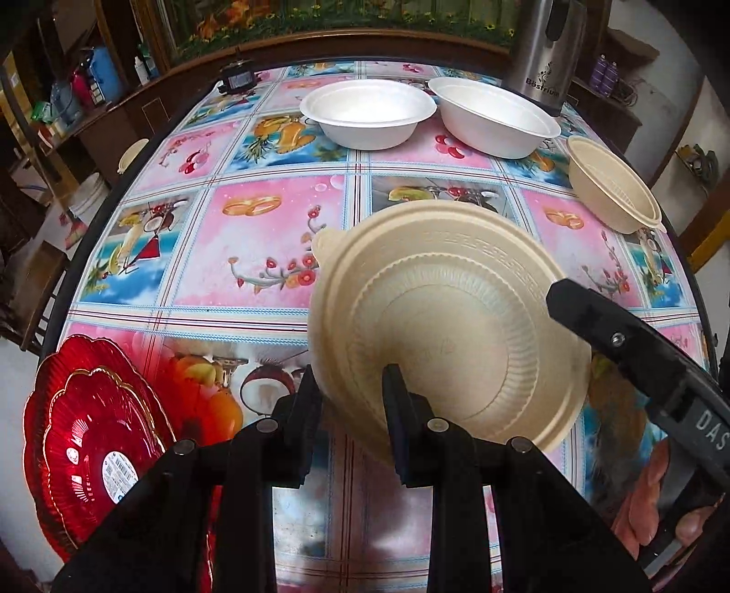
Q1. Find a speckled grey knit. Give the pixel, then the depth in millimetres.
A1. There isn't a speckled grey knit in this view.

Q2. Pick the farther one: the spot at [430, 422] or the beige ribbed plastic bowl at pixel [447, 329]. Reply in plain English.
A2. My answer is the beige ribbed plastic bowl at pixel [447, 329].

